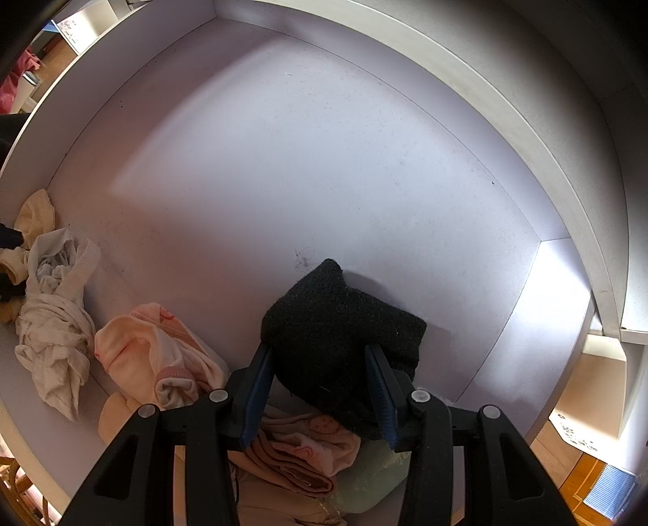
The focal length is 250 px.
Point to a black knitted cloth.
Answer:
(340, 324)

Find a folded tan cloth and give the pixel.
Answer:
(292, 465)

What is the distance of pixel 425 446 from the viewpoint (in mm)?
54

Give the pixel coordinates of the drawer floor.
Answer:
(324, 162)

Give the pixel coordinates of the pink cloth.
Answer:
(154,352)

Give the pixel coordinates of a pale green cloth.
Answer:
(373,478)

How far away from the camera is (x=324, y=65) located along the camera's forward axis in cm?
16.9
